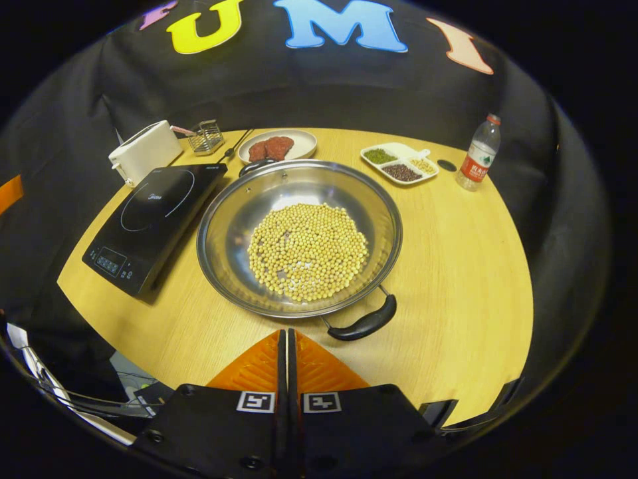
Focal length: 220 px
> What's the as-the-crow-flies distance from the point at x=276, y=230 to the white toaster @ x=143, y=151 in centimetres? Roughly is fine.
51
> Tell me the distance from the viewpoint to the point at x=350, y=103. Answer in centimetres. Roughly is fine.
52
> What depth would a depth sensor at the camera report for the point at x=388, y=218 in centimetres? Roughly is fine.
28
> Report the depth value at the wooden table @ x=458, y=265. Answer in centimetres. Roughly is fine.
29
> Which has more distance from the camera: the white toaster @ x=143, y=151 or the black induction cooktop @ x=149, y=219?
white toaster
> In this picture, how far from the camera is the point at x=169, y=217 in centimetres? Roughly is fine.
31
